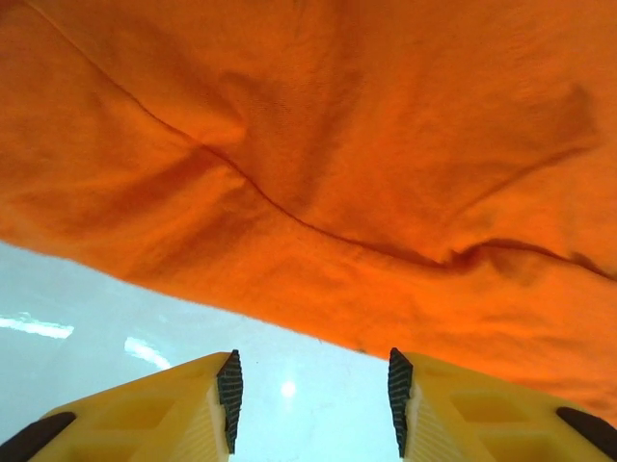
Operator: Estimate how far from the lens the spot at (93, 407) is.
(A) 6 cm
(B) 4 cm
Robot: (A)
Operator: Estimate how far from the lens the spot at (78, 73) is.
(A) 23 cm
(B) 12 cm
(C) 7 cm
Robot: (B)
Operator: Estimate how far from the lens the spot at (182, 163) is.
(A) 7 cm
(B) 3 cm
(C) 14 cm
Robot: (C)
